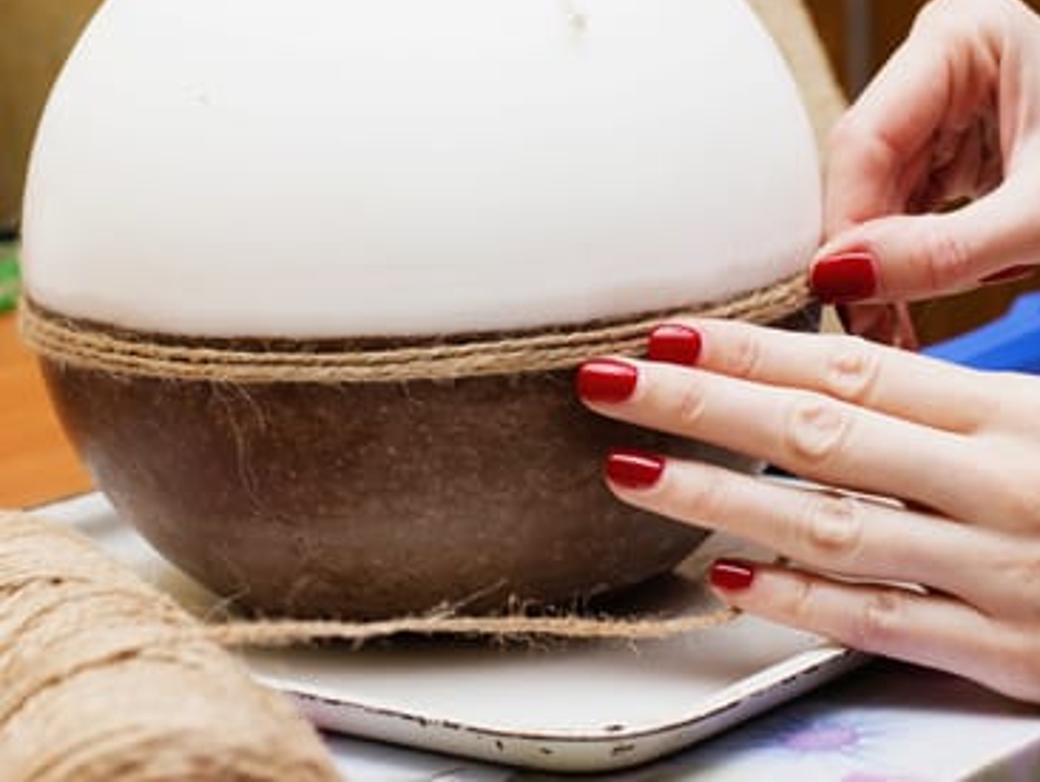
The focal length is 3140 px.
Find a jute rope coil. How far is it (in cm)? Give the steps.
Location: (385, 356)
Edges: (44, 356), (811, 300)
Size in the image = √((811 − 44)² + (356 − 300)²) = 769 px
Real size ≈ 17.5 cm
Depth = focal length × real size ÷ size in the image = 3140 × 17.5 ÷ 769 = 71.5 cm
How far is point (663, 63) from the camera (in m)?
0.736
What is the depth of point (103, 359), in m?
0.729
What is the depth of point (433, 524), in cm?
72.8
